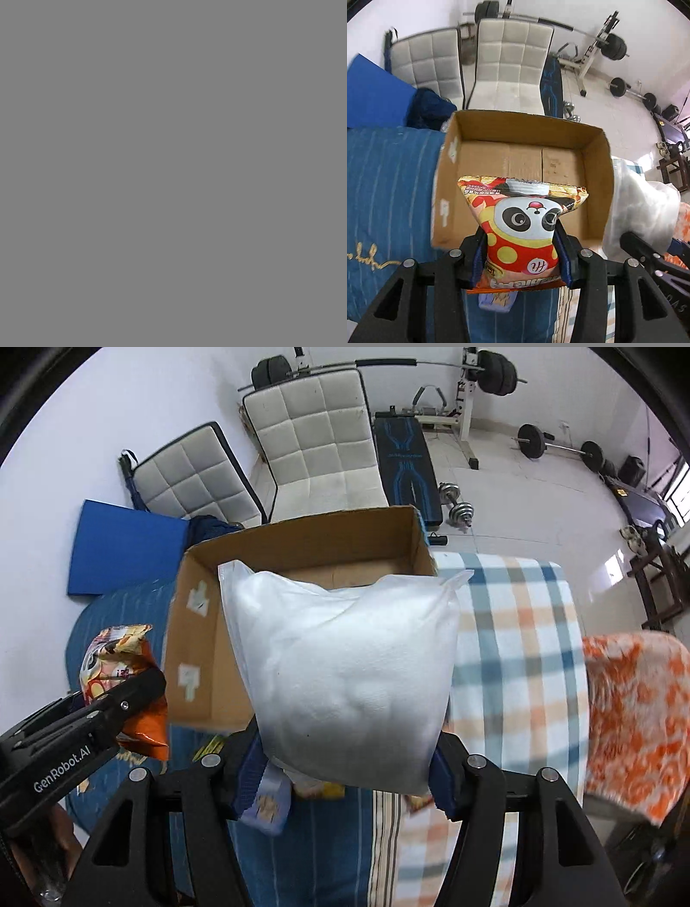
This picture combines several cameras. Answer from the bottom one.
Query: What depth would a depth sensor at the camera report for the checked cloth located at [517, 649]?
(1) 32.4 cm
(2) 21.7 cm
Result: 1
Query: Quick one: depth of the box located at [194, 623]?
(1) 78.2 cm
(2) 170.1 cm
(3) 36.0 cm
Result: 3
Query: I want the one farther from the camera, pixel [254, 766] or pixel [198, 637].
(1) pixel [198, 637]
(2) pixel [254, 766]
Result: 1
